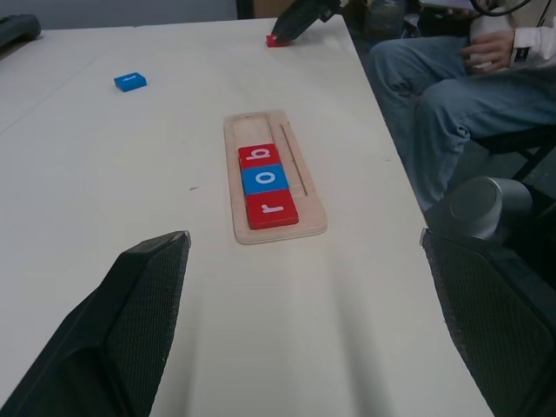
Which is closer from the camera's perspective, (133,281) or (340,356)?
(133,281)

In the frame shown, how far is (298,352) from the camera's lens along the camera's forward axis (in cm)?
17.0

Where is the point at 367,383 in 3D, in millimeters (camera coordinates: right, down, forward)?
(41, 80, 158)

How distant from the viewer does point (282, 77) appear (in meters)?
0.416

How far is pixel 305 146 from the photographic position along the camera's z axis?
303 millimetres

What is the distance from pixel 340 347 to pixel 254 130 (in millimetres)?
215

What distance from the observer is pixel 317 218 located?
232 millimetres

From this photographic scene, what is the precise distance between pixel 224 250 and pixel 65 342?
16.2cm

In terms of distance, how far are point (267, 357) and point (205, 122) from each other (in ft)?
0.804

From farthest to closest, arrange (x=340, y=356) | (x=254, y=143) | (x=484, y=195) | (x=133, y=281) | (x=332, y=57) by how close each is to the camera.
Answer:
1. (x=332, y=57)
2. (x=484, y=195)
3. (x=254, y=143)
4. (x=340, y=356)
5. (x=133, y=281)

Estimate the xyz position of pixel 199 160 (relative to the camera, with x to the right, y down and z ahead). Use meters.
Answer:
(-0.068, -0.043, 0.295)

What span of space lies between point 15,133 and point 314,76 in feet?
1.076

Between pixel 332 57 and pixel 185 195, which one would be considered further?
pixel 332 57

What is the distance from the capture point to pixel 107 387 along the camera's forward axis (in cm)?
6.0

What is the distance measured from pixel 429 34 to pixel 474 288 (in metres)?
1.127

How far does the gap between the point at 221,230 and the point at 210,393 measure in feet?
0.341

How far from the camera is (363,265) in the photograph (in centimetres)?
20.6

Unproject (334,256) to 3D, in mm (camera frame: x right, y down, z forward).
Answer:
(34, 28, 212)

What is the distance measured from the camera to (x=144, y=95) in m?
0.398

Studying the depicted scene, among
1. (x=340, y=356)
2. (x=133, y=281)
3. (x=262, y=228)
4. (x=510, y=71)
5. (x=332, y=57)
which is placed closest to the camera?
(x=133, y=281)

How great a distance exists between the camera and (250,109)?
0.360 metres

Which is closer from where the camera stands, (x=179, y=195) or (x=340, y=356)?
(x=340, y=356)

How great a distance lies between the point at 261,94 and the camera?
38.6 cm
